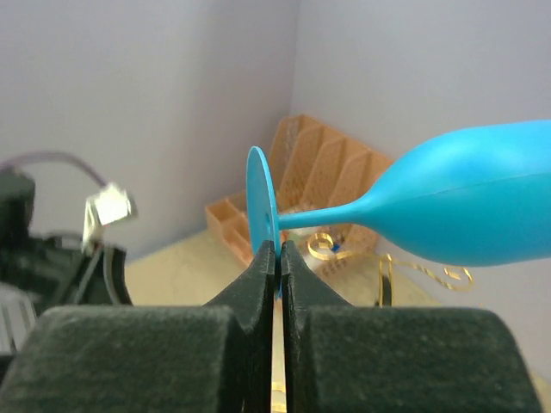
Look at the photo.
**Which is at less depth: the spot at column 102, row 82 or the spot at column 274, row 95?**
spot at column 102, row 82

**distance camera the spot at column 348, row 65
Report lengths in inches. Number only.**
29.9

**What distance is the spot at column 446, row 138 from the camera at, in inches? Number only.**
6.8

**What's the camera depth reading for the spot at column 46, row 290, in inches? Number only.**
13.7

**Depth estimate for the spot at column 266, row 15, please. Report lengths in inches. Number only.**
30.3

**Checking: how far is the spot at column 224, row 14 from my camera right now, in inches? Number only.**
27.7

